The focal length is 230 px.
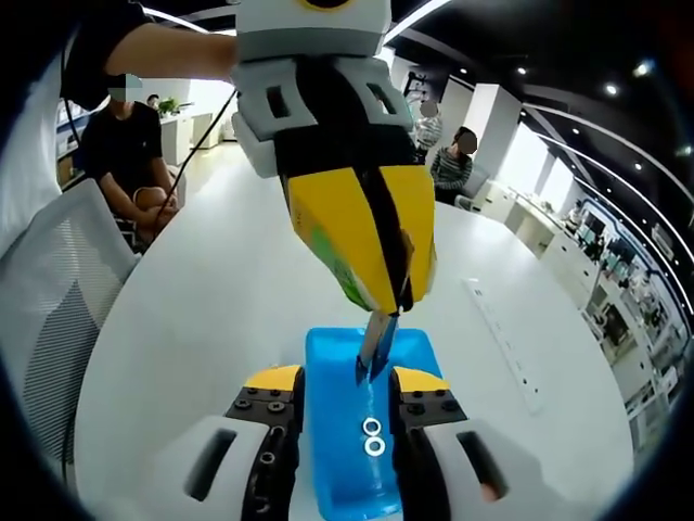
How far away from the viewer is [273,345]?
0.22 metres

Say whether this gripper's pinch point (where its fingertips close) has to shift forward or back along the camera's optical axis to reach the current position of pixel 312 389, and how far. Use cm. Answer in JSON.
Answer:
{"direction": "forward", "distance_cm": 5.6}

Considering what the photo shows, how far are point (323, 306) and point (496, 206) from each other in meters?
3.28

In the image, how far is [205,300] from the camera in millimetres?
238

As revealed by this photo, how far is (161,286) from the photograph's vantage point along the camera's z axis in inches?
8.93

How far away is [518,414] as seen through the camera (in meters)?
0.20

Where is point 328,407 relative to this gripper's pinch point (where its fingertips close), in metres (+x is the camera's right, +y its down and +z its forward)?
(-0.023, 0.071, 0.059)

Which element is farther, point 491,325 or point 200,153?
point 200,153

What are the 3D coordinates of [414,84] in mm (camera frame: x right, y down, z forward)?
(540, -1477, 1378)

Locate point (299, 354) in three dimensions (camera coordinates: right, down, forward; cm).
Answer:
(-5.1, 9.3, 22.5)

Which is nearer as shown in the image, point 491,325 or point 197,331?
point 197,331

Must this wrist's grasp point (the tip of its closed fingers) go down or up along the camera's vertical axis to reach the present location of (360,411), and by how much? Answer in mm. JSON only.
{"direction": "down", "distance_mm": 79}

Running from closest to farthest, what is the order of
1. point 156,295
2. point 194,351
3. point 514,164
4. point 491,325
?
point 194,351, point 156,295, point 491,325, point 514,164

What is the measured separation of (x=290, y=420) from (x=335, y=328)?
13.5 centimetres

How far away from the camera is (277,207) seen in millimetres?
453

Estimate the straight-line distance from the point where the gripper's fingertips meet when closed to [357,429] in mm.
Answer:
101

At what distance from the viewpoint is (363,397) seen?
20.1 centimetres

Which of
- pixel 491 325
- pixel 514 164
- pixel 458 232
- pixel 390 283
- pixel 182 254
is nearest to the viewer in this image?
pixel 390 283

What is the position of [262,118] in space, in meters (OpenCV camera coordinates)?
(-0.031, -0.054, 0.068)

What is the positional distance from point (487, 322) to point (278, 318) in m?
0.33

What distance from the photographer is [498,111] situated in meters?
2.65

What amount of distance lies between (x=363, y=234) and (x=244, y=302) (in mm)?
236

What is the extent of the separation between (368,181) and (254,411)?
0.306 ft

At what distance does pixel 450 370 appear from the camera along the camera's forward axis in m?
0.25

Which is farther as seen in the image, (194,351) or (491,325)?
(491,325)

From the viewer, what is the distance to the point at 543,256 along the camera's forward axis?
1.78 metres

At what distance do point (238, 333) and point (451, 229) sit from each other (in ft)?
1.96
